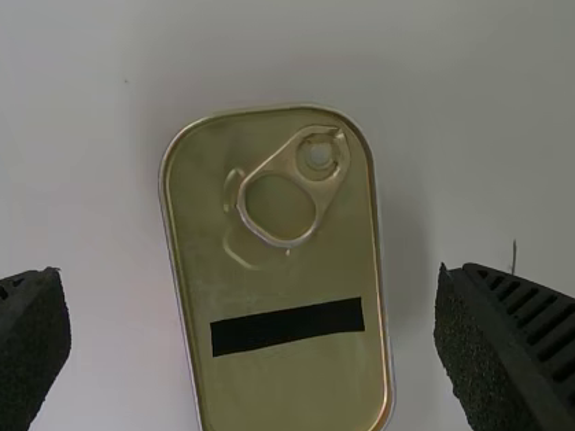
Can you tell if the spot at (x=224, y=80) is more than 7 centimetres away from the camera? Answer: yep
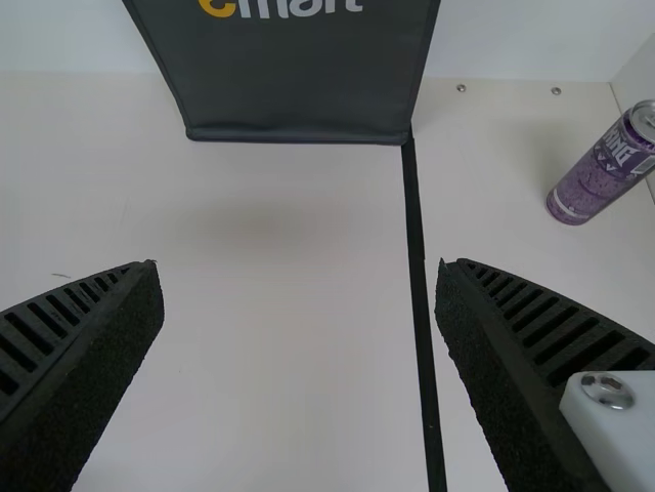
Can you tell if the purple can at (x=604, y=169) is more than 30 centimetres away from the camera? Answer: yep
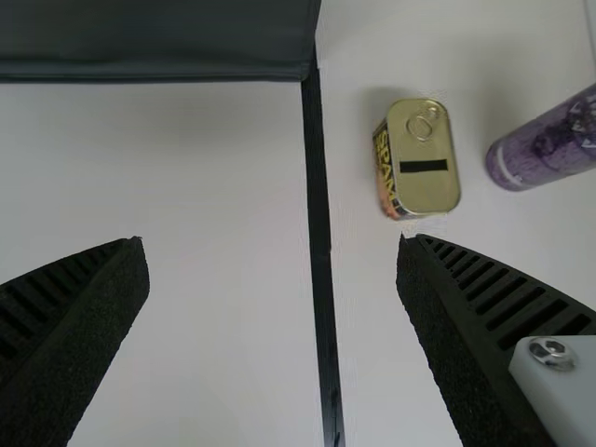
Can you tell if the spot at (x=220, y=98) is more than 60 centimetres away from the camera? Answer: nope
